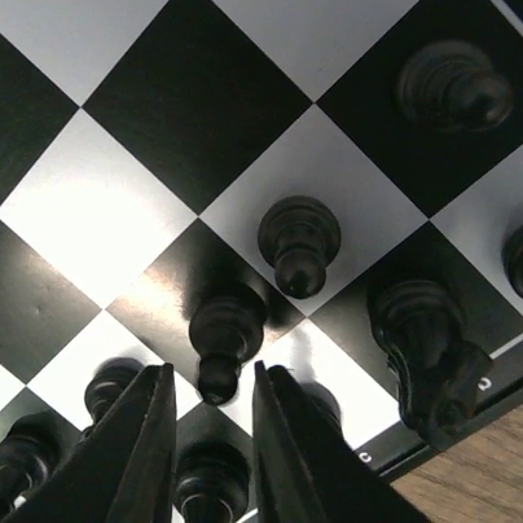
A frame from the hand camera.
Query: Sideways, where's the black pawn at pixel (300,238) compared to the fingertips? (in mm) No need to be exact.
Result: right: 15 mm
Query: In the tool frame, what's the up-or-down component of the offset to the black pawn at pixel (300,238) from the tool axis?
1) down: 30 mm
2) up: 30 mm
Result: 2
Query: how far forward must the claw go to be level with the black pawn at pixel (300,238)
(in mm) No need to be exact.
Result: 6 mm
